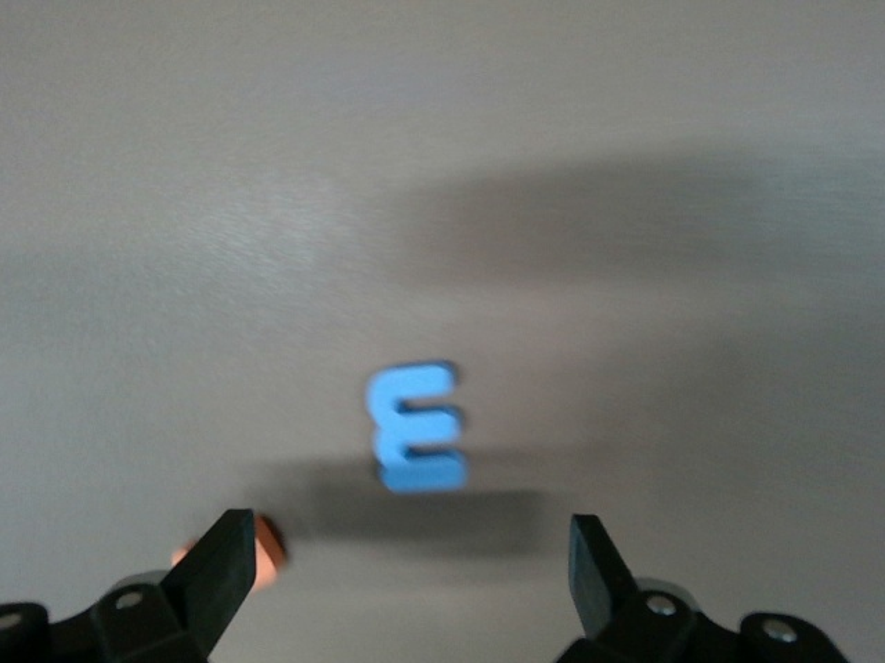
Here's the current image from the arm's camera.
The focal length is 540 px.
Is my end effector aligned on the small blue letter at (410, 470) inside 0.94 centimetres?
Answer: No
